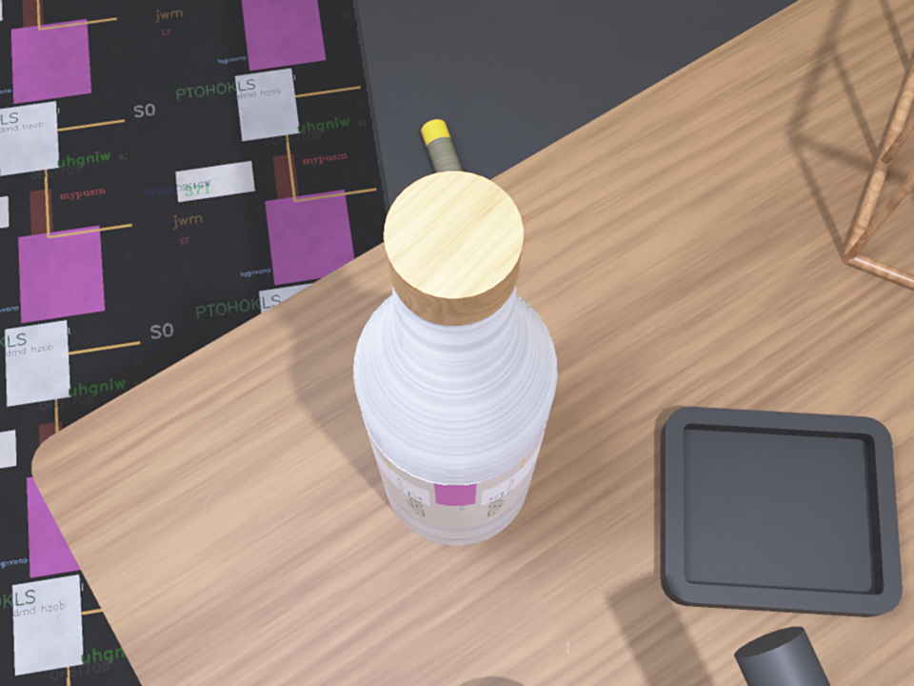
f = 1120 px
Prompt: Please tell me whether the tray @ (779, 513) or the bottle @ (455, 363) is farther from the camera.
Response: The tray

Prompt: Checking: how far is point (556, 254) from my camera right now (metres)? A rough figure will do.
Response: About 0.49 m

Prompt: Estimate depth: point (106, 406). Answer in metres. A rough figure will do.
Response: About 0.47 m

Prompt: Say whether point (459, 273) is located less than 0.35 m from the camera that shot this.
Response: Yep

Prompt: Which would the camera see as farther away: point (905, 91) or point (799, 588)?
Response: Point (905, 91)

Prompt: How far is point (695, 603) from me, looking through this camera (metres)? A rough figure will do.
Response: About 0.43 m

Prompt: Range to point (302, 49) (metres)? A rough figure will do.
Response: About 1.63 m

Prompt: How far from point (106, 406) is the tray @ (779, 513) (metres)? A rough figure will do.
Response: About 0.28 m

